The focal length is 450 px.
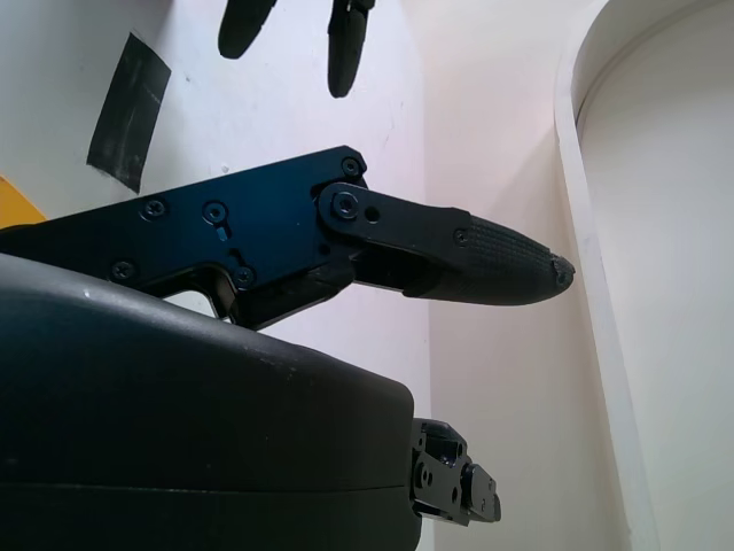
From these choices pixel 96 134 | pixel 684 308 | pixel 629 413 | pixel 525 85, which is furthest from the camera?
pixel 525 85

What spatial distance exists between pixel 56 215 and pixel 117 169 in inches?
1.65

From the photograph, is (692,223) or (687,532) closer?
(687,532)

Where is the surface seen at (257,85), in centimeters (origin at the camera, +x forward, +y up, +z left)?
(35.1, 14.9, 9.3)

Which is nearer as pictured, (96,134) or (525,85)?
(96,134)

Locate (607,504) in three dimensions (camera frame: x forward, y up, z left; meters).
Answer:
(0.632, -0.322, -0.326)

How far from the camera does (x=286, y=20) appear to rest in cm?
41.3

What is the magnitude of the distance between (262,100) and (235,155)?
7.0cm

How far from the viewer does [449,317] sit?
76.3cm

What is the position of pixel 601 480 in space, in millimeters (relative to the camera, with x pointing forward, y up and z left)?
(644, -293, -324)

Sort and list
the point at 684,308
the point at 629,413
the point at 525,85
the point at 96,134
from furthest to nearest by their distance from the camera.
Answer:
the point at 525,85
the point at 684,308
the point at 629,413
the point at 96,134

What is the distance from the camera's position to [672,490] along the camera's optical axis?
650mm

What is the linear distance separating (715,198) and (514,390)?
0.480m

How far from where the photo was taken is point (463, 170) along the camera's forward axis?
892 millimetres

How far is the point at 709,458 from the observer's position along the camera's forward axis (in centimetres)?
64.2

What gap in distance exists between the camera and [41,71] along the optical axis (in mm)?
190

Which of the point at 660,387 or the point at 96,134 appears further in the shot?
the point at 660,387

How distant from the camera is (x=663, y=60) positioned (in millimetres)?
911

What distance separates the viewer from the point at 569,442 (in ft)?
2.205

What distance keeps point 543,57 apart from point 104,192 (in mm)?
989

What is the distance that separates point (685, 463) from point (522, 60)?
815mm

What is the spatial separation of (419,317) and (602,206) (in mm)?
463

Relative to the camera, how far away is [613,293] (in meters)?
0.796
